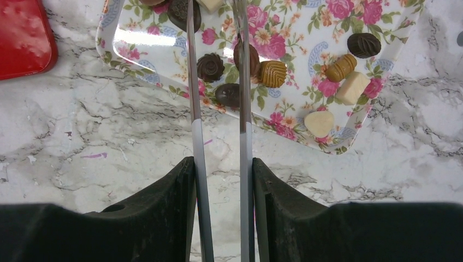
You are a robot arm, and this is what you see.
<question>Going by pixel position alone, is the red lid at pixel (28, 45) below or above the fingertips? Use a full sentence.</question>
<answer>The red lid at pixel (28, 45) appears above the fingertips in the photo.</answer>
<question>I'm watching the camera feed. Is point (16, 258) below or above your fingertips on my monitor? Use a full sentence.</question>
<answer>In the picture, point (16, 258) is below the fingertips.</answer>
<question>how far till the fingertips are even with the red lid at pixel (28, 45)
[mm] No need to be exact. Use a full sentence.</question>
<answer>Depth-wise, along the approach, the red lid at pixel (28, 45) lies in front of the fingers by 117 mm.</answer>
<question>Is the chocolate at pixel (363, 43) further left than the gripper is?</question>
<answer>no</answer>
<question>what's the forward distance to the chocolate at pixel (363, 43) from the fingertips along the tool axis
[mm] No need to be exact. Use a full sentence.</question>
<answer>The fingertips would draw even with the chocolate at pixel (363, 43) after a forward move of 155 mm.</answer>
